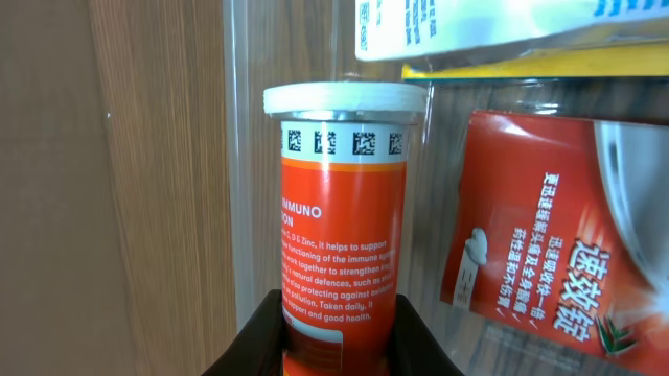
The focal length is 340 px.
Camera-wise, the point at x=257, y=101 or the point at x=360, y=224, which is closer? Use a full sentence.
Answer:
Looking at the point at x=257, y=101 and the point at x=360, y=224, what sits nearer the lens is the point at x=360, y=224.
What's the length of the vector from the point at x=582, y=321 to the point at x=360, y=224? Answer in centimetres. Use a full sentence.
Answer:
From the point at x=582, y=321 to the point at x=360, y=224 it is 8.5 centimeters.
How long would a straight line from the point at x=650, y=125 to the point at x=605, y=339 be? Answer in centimetres. Use a full sentence.
Answer:
The real-world distance between the point at x=650, y=125 and the point at x=605, y=339 is approximately 6.3 centimeters.
For this image, determine the depth of the point at x=373, y=94. Answer in centimetres. Use a full sentence.
Answer:
The range from the camera to the point at x=373, y=94 is 6.4 centimeters.
From this vantage point, how far off is the point at x=650, y=125? Answer in centimetres. Use a full sentence.
Answer:
The distance between the lens and the point at x=650, y=125 is 8.8 centimeters.
Of the point at x=605, y=339 and the point at x=456, y=132, is the latter farther from the camera? (Y/N)
Answer:
Y.
Give the 3D distance separating the point at x=373, y=94 and the point at x=257, y=101. Answer in centimetres. Use a full sentence.
Answer:
From the point at x=373, y=94 to the point at x=257, y=101 it is 16.8 centimeters.
